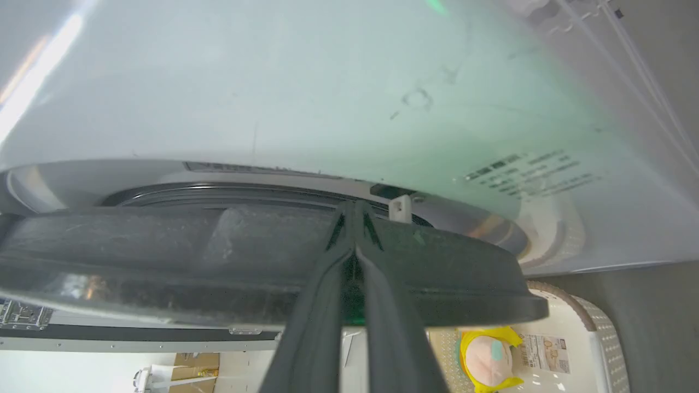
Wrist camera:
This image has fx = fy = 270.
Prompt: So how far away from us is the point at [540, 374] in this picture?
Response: Looking through the camera, the point at [540, 374] is about 450 millimetres away.

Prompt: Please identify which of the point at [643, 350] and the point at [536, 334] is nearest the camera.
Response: From the camera's viewpoint, the closer of the point at [643, 350] and the point at [536, 334] is the point at [643, 350].

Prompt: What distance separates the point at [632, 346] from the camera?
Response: The photo places the point at [632, 346] at a depth of 343 millimetres.

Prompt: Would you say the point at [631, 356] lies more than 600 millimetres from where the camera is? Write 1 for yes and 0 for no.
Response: 0

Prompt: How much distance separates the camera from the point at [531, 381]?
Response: From where the picture was taken, the point at [531, 381] is about 456 millimetres away.

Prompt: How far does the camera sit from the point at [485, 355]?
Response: Along the camera's viewing axis, the point at [485, 355] is 411 millimetres out.

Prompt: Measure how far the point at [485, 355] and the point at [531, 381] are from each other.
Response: A string stretched from the point at [485, 355] to the point at [531, 381] would measure 139 millimetres.

